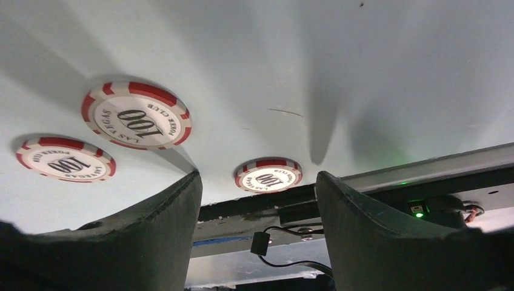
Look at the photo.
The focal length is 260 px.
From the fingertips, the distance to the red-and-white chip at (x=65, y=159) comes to 9.5 centimeters.
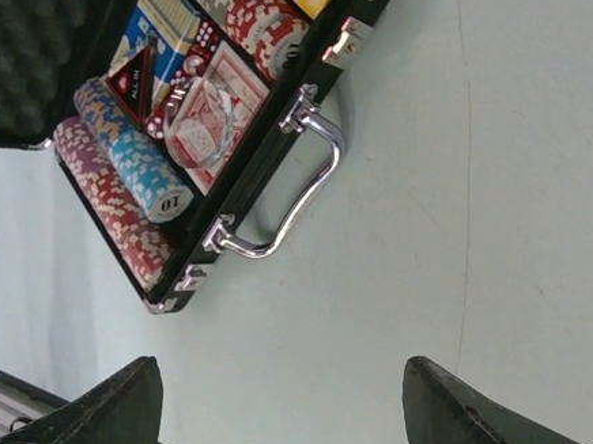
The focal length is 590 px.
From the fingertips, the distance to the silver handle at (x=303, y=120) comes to 23.8 centimeters.
